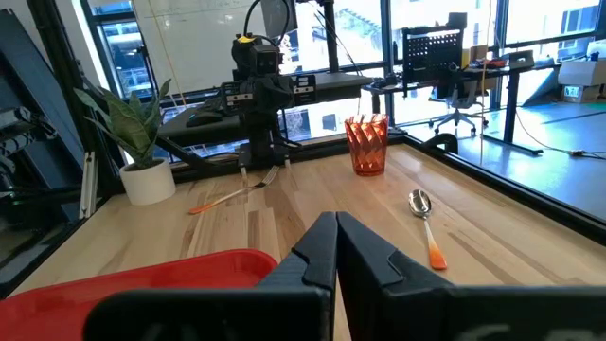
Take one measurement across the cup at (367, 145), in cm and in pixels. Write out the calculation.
True span ≈ 7.4 cm
Edge pixels: (350, 148), (386, 142)
Apparent span = √((386 - 350)² + (148 - 142)²) = 36 px
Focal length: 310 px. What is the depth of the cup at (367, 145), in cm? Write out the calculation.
Distance from the camera = focal length × true span / apparent span = 310 × 7.4 / 36 = 63.7 cm
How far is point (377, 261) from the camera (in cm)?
6.8
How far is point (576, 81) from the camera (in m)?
3.945
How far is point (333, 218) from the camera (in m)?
0.098
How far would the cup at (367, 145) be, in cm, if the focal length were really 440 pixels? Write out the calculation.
Distance from the camera = focal length × true span / apparent span = 440 × 7.4 / 36 = 90.4 cm
